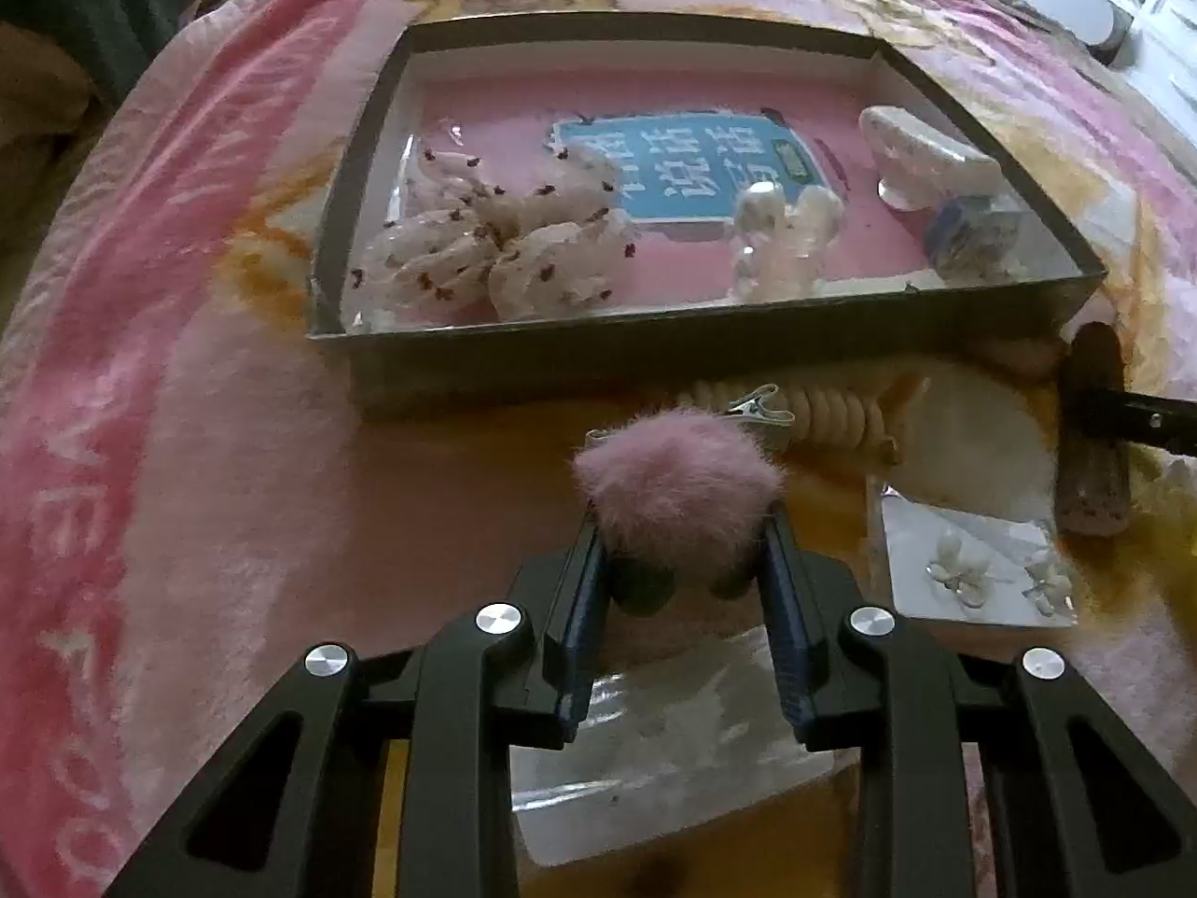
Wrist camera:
If only the left half of the picture were kept, would the part of the shallow dark-rimmed box near x=405, y=367 be cropped out?
Answer: no
When adding a border on one side to centre the shallow dark-rimmed box near x=405, y=367, which side is left without a border, left or right?
Answer: right
